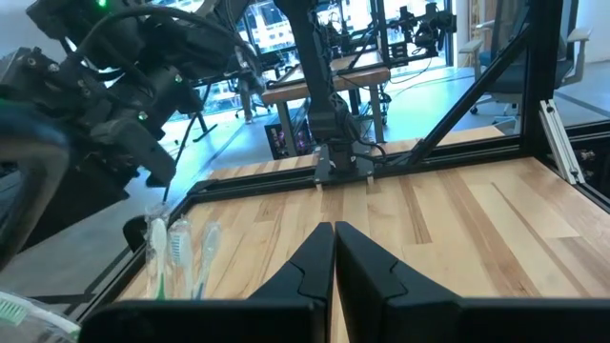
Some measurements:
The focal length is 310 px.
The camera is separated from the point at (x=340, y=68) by 183.6 centimeters.
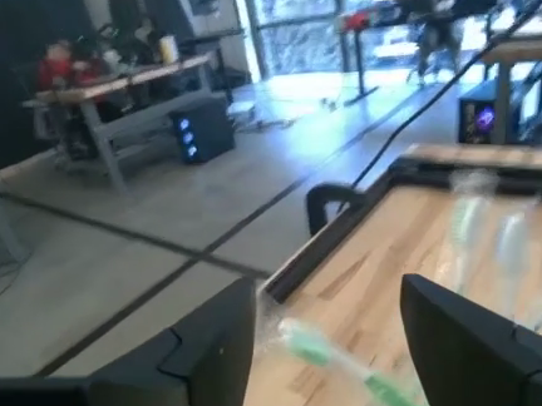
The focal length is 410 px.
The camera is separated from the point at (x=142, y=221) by 289.2 centimeters.
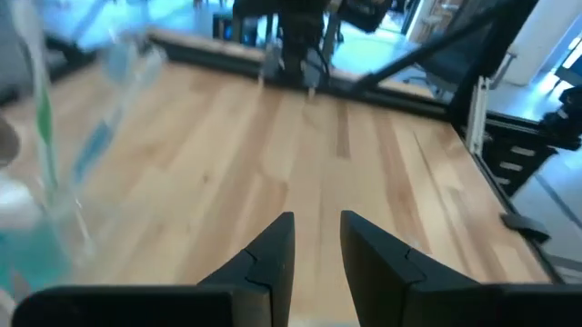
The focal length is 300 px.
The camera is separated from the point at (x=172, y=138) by 41.8 centimeters.
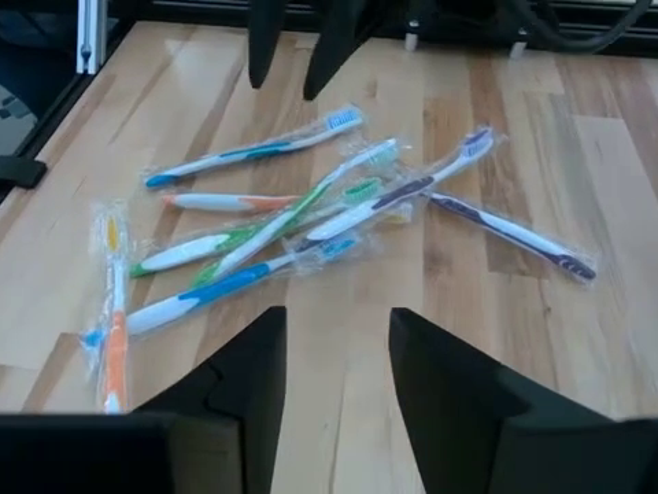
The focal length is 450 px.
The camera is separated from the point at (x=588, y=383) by 26.4 centimeters.
